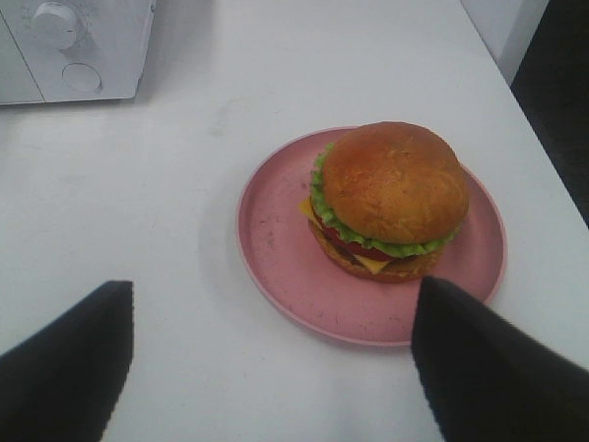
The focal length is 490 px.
- Looking at this frame, how far are the fingertips from the round pink plate @ (275,245)? Give it in centimeters. Roughly is fine. Answer in JSON.
- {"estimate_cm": 29}
- Along the gripper's forward direction, how far do the fingertips have left to the burger @ (389,198)? Give it in centimeters. Roughly is fine. Answer in JSON.
- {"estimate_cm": 20}
- What direction, left or right, puts the gripper in line with the burger @ (389,198)? Answer in JSON.
- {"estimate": "right"}
